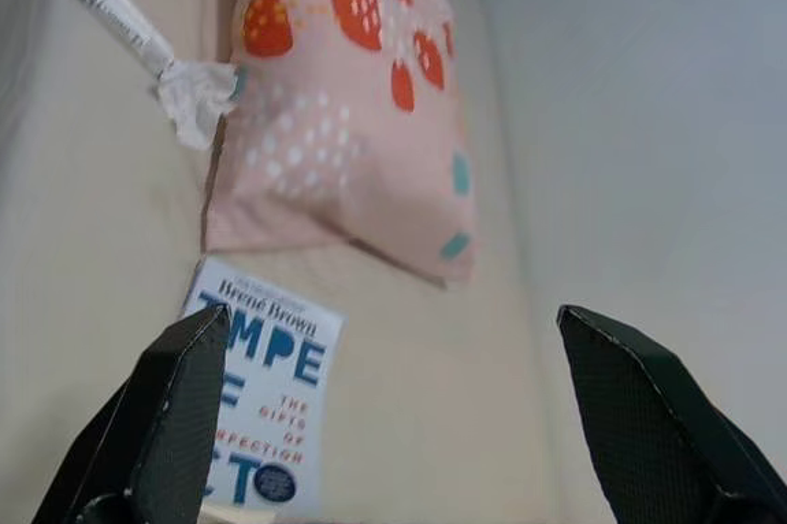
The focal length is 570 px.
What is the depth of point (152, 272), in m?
0.475
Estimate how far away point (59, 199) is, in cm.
43.1
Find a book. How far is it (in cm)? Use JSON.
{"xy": [260, 398], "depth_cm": 48.9}
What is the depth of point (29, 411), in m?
0.371
